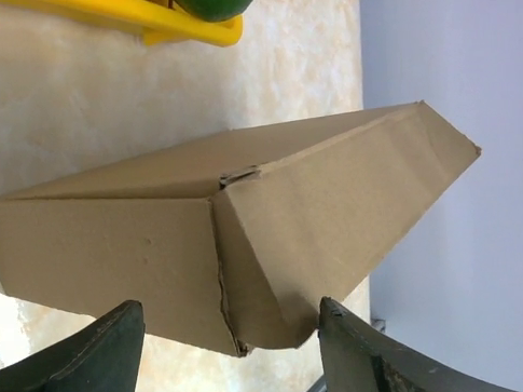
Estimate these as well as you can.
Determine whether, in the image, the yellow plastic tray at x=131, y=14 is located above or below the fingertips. Above
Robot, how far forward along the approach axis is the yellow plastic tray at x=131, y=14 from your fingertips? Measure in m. 0.192
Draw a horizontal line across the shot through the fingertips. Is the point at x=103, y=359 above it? No
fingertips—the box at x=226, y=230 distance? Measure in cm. 2.8
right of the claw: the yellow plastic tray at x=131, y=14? No
